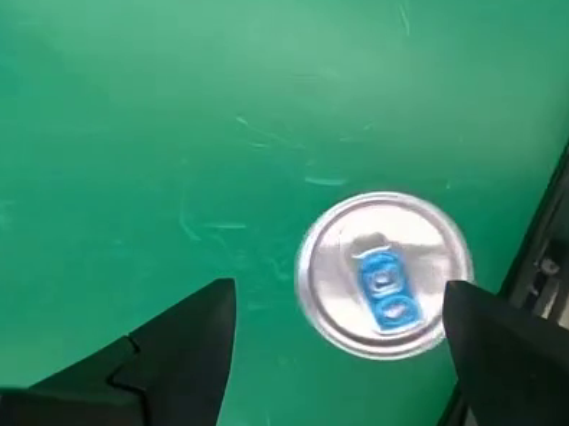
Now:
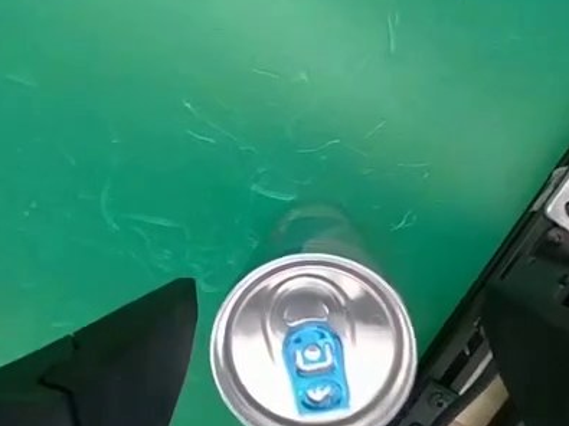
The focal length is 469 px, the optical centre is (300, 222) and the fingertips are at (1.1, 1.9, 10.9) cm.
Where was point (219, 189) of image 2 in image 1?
[278, 186]
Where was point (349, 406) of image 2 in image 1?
[421, 317]
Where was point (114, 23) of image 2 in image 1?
[165, 65]
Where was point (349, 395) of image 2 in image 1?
[420, 309]
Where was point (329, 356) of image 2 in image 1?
[396, 277]
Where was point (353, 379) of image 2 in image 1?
[420, 294]
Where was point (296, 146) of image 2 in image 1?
[337, 135]
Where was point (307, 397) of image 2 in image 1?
[384, 316]
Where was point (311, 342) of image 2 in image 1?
[379, 267]
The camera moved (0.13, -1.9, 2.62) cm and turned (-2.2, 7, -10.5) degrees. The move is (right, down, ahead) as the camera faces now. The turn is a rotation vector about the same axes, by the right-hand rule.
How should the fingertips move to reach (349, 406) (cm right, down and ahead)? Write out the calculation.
Match in image 1: (421, 317)
Lens distortion: small
Without the rotation = (421, 317) rotated by (2.2, -7, 10.5) degrees = (344, 311)
Disparity in y = 311 - 406 = -95 px
Pixels from centre = 311 - 222 = 89 px
Depth = (focal length * move down - pixels from centre * move ahead) / disparity = (469 * (-1.9) - 89 * 2.62) / (-95) = (-891.1 - 233.18) / (-95) = -1124.28 / (-95) = 11.8 cm
Right of the camera = (x - centre x) * depth / focal length = (349 - 300) * 11.8 / 469 = 1.2 cm
Down from the camera = (y - centre y) * depth / focal length = (406 - 222) * 11.8 / 469 = 4.6 cm
Offset = (right, down, depth) - fingertips = (1.2, 4.6, 11.8) - (1.1, 1.9, 10.9) = (0.1, 2.7, 0.9) cm
Between the fingers? no
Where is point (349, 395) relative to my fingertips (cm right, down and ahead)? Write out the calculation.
Match in image 1: (420, 309)
Lens distortion: small
Without the rotation = (420, 309) rotated by (2.2, -7, 10.5) degrees = (345, 304)
Disparity in y = 304 - 395 = -91 px
Pixels from centre = 304 - 222 = 82 px
Depth = (focal length * move down - pixels from centre * move ahead) / disparity = (469 * (-1.9) - 82 * 2.62) / (-91) = (-891.1 - 214.84) / (-91) = -1105.94 / (-91) = 12.2 cm
Right of the camera = (x - centre x) * depth / focal length = (349 - 300) * 12.2 / 469 = 1.3 cm
Down from the camera = (y - centre y) * depth / focal length = (395 - 222) * 12.2 / 469 = 4.5 cm
Offset = (right, down, depth) - fingertips = (1.3, 4.5, 12.2) - (1.1, 1.9, 10.9) = (0.2, 2.6, 1.3) cm
Between the fingers? no
